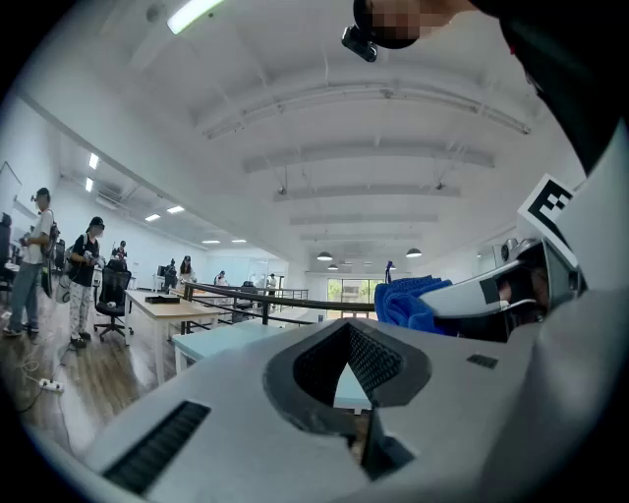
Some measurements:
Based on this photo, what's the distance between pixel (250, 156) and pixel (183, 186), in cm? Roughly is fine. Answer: Straight-line distance, pixel (250, 156) to pixel (183, 186): 163 centimetres.
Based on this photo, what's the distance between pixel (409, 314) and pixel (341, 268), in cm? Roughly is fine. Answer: Straight-line distance, pixel (409, 314) to pixel (341, 268): 751 centimetres.
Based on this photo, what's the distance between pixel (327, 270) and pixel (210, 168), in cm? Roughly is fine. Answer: Straight-line distance, pixel (327, 270) to pixel (210, 168): 656 centimetres.
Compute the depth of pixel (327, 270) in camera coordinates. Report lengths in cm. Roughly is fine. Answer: Seen from the camera, pixel (327, 270) lies at a depth of 761 centimetres.
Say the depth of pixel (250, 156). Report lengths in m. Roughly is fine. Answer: Pixel (250, 156) has a depth from the camera of 2.86 metres.
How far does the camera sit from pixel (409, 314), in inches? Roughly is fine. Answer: From where the picture was taken, pixel (409, 314) is about 5 inches away.
